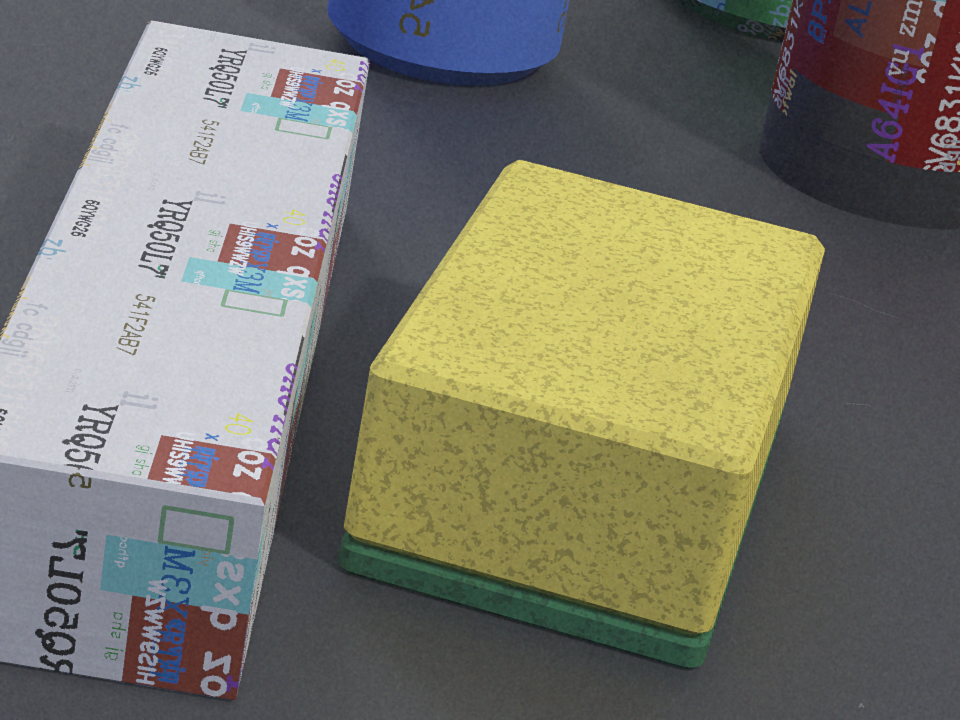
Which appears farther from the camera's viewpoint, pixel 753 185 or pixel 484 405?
pixel 753 185

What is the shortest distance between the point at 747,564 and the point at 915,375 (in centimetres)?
9.6

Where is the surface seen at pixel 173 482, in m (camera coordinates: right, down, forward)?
(-0.045, 0.018, 0.368)

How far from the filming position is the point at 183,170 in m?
0.465

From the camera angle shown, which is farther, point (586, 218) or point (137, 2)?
point (137, 2)

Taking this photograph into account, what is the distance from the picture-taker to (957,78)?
0.578m

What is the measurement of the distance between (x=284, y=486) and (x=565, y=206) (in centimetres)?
7.7

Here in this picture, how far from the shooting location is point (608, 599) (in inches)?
16.16

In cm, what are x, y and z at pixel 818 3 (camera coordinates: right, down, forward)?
(7.9, -8.4, 58.9)

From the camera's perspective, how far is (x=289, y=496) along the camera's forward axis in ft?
1.446

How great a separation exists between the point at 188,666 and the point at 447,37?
0.875 feet

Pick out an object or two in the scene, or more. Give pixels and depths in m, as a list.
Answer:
- sponge (582, 412): 0.400 m

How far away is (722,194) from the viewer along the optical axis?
0.593 m

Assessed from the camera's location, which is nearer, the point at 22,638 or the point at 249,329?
the point at 22,638

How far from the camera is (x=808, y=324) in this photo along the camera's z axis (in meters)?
0.538

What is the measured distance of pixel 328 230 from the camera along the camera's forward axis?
454 mm

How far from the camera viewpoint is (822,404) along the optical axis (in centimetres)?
50.6

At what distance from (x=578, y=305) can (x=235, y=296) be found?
0.059m
